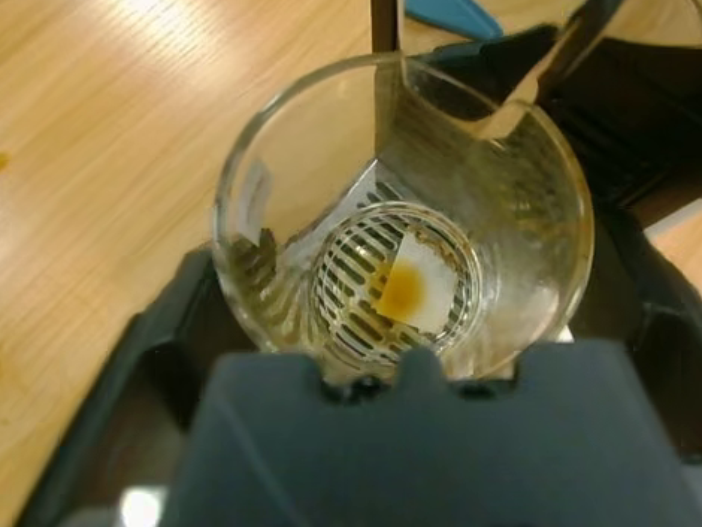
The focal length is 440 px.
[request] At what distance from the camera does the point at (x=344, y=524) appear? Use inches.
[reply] 1.7 inches.
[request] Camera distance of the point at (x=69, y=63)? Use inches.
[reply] 8.9 inches.
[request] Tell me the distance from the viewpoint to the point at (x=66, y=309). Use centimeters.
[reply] 19.4 centimeters.
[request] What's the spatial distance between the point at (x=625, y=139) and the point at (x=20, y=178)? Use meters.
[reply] 0.236 meters.
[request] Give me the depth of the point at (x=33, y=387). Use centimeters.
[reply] 18.6 centimeters.
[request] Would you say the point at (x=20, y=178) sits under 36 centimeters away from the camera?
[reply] Yes.
